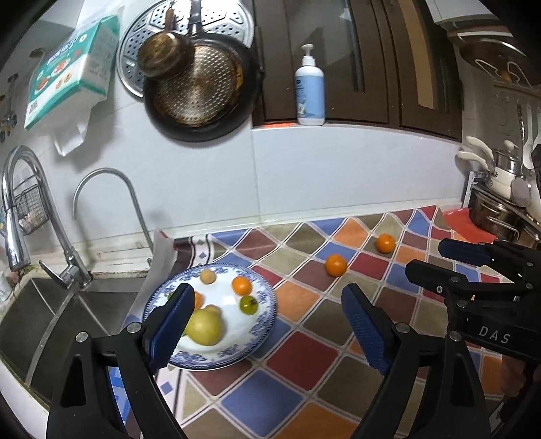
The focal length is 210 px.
Query: What depth does the camera see the point at 284,235 at in millimetres?
Result: ~454 millimetres
Query: the depth at the point at 152,261 in millimetres?
Result: ~339 millimetres
Query: Distance to the point at 329,326 exceeds distance to the point at 244,396 by how much in millimetres?
Result: ~82 millimetres
Query: As seen in the photo, which lies farther from the camera: the point at 315,291 or the point at 142,280?
Result: the point at 142,280
Query: So how far away from us is the point at 152,102 in this picture in millimetres?
Result: ~285 millimetres
Query: What is the distance between the point at 152,102 and the point at 244,396, measured point to point in millimetres?
Result: ~475 millimetres
